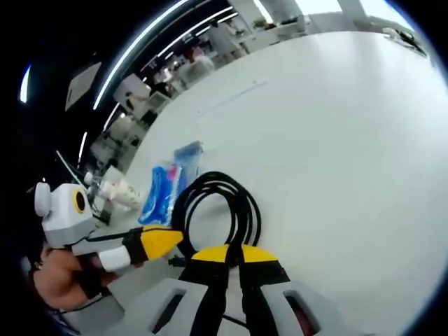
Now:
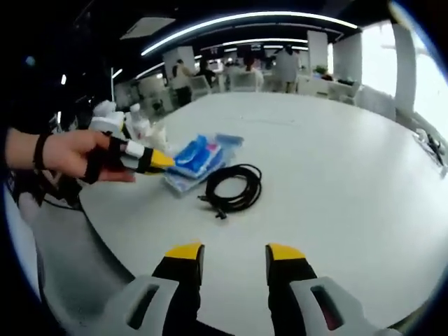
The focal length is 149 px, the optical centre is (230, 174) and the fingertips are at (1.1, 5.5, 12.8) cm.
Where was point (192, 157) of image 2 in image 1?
[155, 202]
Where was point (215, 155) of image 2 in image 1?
[179, 182]
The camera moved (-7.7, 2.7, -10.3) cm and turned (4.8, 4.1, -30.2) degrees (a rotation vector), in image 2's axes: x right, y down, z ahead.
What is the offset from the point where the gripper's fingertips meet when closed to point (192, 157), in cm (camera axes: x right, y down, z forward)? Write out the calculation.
Match in image 1: (155, 202)
Lens distortion: too large to triangulate
Depth ≈ 32.8 cm
Right of the camera ≈ -8.7 cm
Down from the camera ≈ -3.8 cm
Offset = (right, down, depth) - fingertips = (-8.7, -3.8, 32.8) - (1.1, 5.5, 12.8) = (-9.8, -9.3, 20.0) cm
Is that point where the fingertips would close? no
